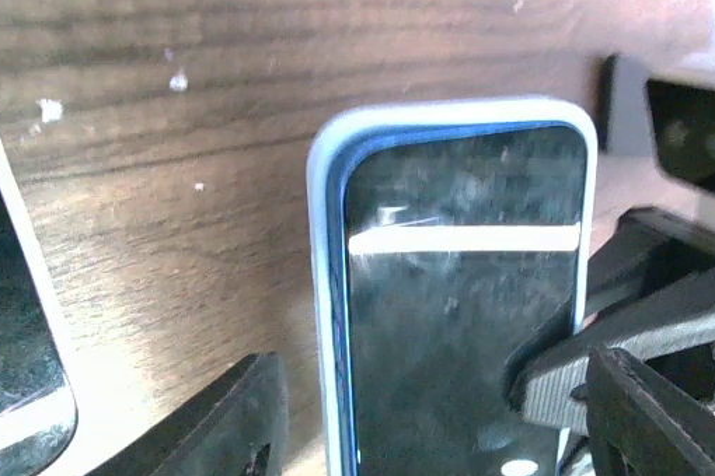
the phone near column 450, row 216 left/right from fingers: Right 3 millimetres.
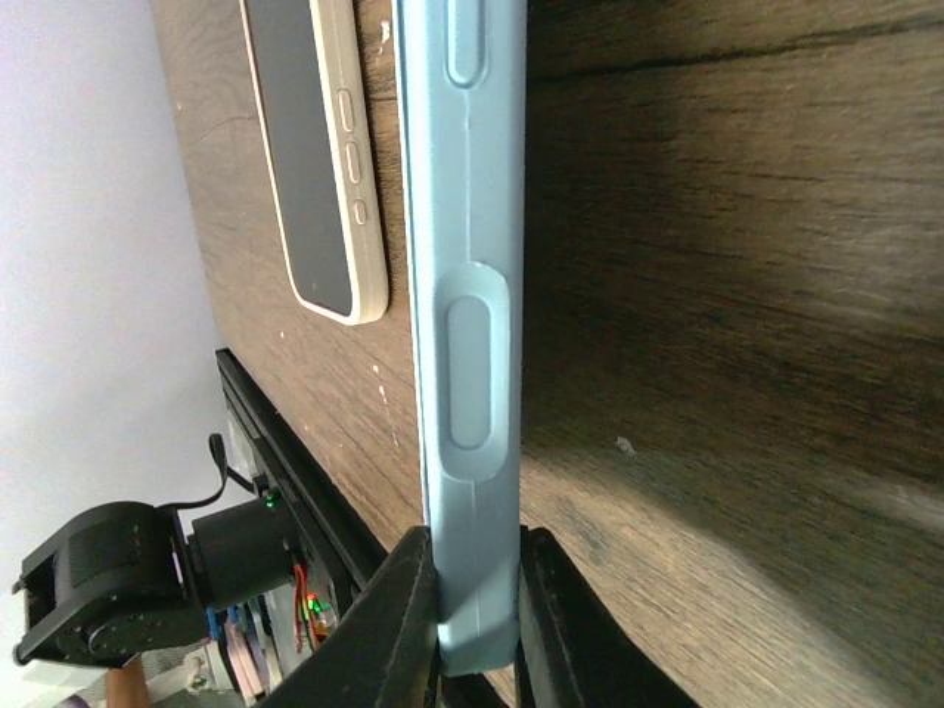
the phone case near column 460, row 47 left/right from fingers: Left 2 millimetres.
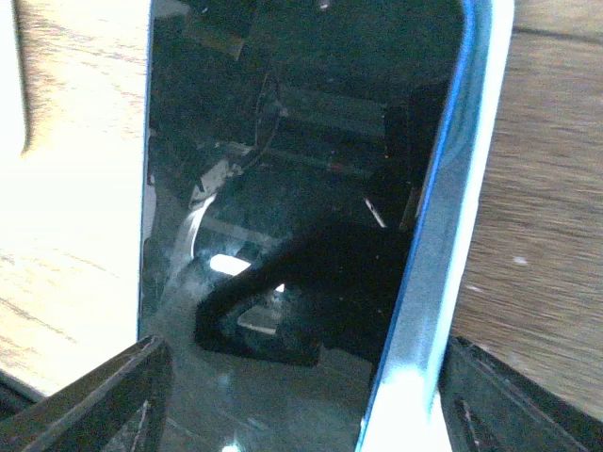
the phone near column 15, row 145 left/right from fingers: Left 108 millimetres.
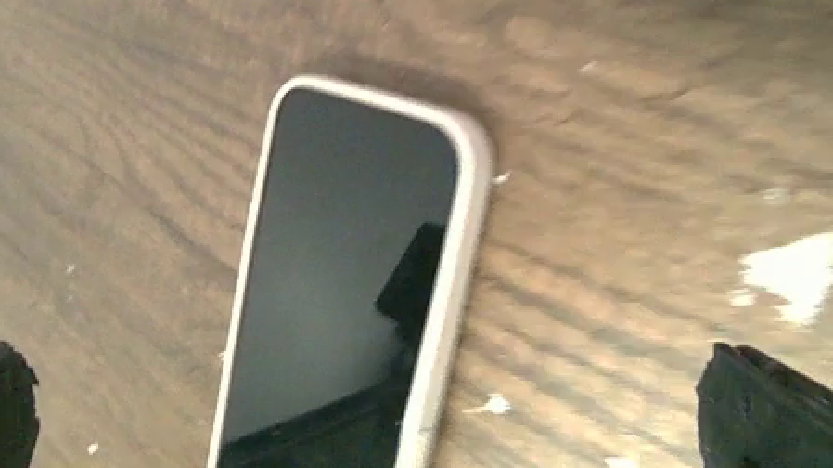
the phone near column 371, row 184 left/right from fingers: Right 2 millimetres.
